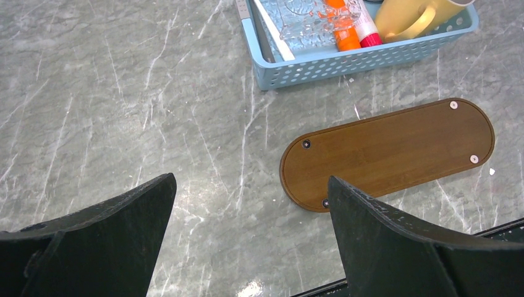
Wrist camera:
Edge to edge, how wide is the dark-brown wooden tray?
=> around 0.099 metres
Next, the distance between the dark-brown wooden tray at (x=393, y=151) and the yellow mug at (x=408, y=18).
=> around 0.167 metres
